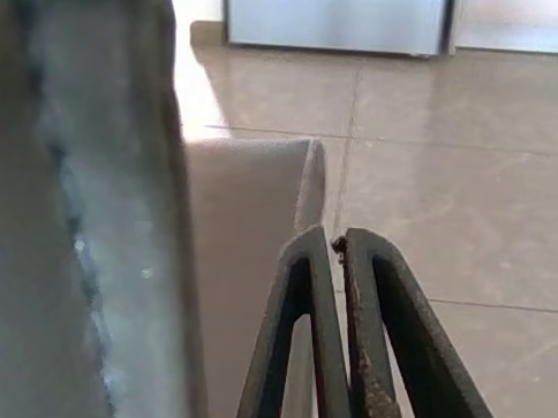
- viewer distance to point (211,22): 2387 millimetres
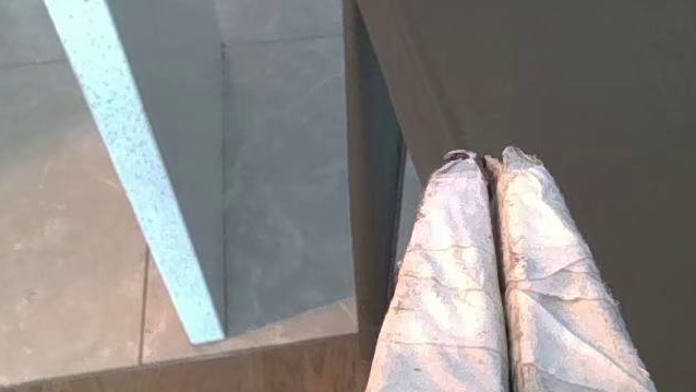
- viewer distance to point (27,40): 1357 millimetres
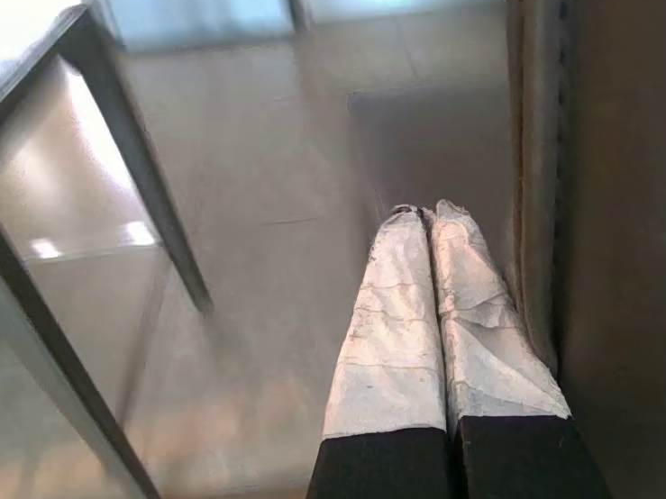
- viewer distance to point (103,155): 1730 millimetres
